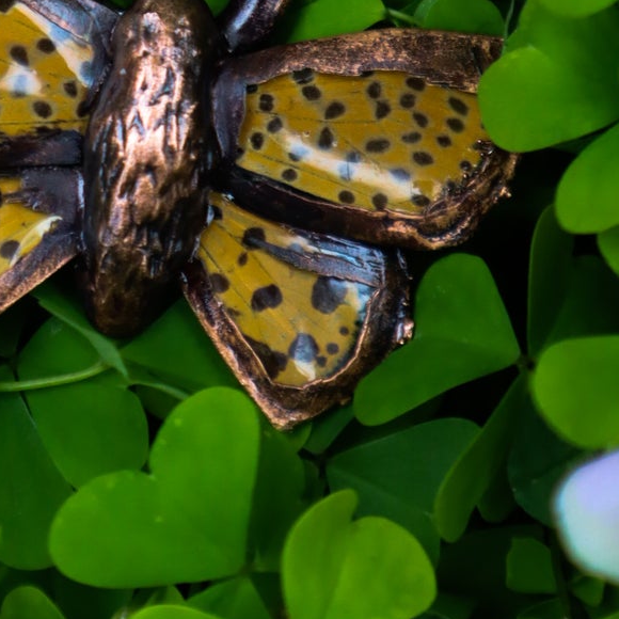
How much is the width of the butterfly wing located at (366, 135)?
1.1 centimetres
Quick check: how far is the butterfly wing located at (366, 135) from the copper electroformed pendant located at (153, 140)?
1.2 centimetres
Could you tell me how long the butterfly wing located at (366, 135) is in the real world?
1.7 centimetres
